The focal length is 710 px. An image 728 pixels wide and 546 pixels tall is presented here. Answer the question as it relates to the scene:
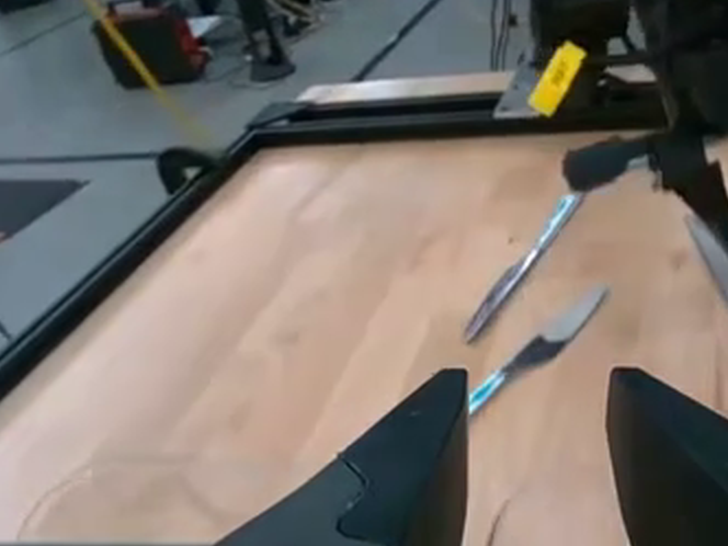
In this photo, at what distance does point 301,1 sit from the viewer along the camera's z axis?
5.08 meters

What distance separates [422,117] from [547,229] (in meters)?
0.27

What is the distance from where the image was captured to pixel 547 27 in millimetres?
637

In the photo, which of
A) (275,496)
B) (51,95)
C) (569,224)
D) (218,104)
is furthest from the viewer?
(51,95)

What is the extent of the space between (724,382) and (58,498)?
0.41m

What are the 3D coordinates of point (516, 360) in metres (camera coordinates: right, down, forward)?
(0.098, 0.056, 0.444)

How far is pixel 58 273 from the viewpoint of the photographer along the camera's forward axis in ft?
9.13

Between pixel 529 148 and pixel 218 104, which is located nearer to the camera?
pixel 529 148

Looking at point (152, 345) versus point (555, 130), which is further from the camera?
point (555, 130)

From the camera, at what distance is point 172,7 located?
15.147 ft

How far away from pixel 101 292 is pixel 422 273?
0.940 feet

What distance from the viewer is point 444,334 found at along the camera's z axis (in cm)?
48.7

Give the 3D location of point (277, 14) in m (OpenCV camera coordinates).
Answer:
(-0.543, -1.688, 4.811)

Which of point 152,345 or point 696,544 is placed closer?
point 696,544

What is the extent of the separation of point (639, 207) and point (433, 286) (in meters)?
0.18

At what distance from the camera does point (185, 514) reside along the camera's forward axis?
16.52 inches

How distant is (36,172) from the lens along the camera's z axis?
148.37 inches

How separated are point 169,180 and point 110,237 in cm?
223.0

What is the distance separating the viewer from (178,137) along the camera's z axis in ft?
12.18

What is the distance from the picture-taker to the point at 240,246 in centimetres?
66.9

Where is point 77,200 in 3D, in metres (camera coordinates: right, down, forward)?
(-1.225, -0.314, 3.330)

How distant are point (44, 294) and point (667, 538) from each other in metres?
2.81

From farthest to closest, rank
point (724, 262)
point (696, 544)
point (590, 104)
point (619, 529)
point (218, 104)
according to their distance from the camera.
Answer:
point (218, 104), point (590, 104), point (724, 262), point (619, 529), point (696, 544)
